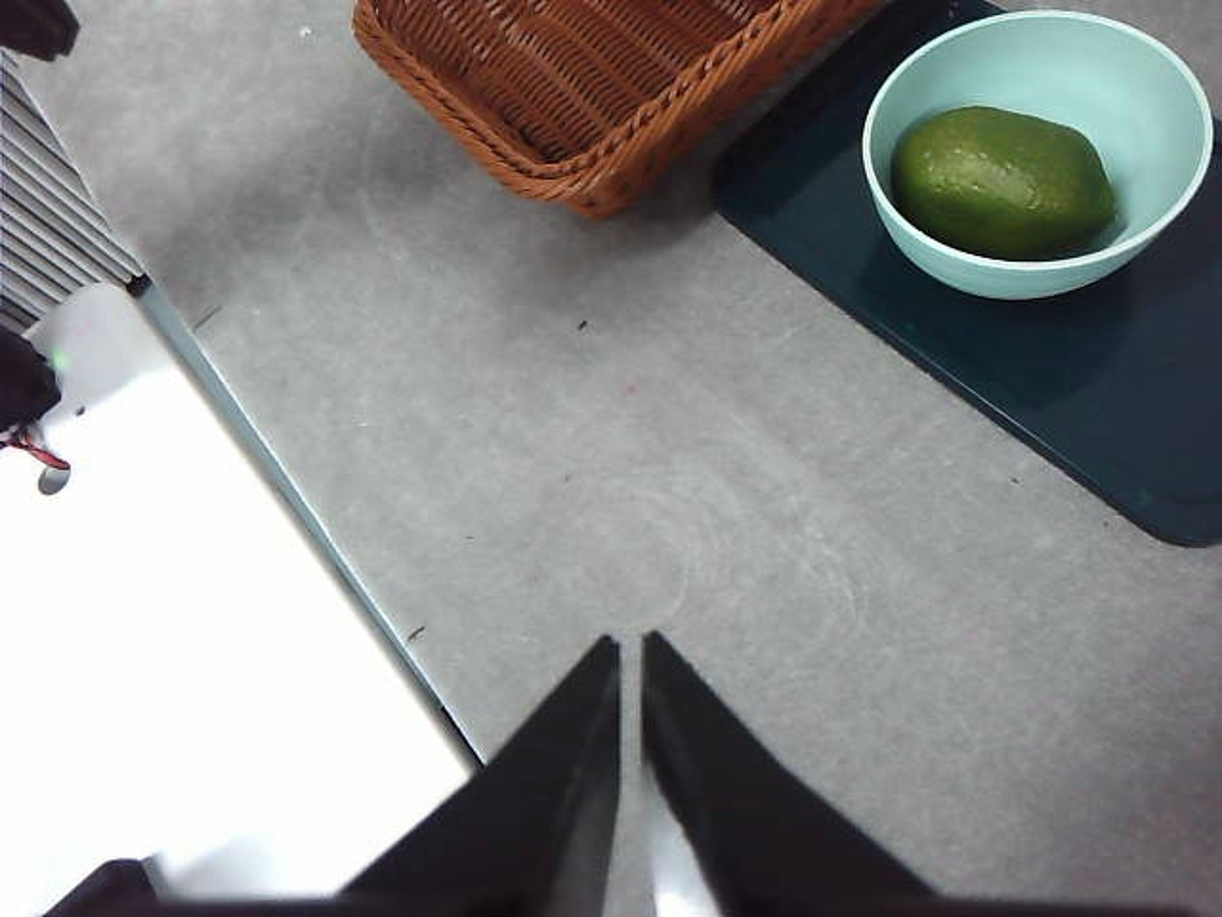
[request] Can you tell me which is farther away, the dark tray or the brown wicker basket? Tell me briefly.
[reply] That would be the brown wicker basket.
